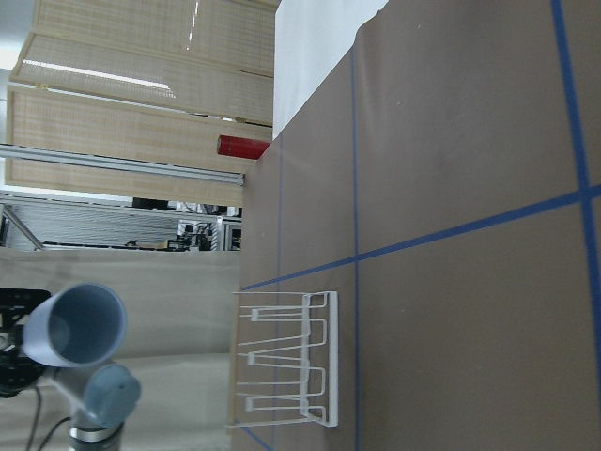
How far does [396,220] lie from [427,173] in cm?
8.9

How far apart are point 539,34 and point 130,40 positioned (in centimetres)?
204.1

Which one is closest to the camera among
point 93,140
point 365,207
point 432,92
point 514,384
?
point 514,384

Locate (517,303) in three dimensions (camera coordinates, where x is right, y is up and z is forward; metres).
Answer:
(0.214, -0.079, 0.427)

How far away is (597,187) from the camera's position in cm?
36.2

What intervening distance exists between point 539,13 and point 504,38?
43 millimetres

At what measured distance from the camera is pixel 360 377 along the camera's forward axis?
693mm

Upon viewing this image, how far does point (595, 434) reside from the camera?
345 millimetres

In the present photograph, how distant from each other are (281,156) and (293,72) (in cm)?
42.2

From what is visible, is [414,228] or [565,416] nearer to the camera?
[565,416]

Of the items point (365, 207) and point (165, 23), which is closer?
point (365, 207)

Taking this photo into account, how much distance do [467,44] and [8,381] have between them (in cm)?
70.3

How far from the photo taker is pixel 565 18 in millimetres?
400

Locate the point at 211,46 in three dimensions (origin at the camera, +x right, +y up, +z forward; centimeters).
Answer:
(-44.9, 89.6, 218.4)

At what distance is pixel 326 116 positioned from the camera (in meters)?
0.905

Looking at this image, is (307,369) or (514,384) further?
(307,369)

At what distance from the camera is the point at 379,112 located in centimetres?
70.2

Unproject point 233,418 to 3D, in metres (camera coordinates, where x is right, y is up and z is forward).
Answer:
(-0.120, -0.346, 0.771)

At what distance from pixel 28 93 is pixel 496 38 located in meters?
1.816

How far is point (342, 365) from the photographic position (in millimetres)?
752

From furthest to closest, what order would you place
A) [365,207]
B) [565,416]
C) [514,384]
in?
[365,207] > [514,384] > [565,416]

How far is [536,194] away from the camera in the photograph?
416mm

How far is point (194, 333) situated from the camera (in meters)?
2.024
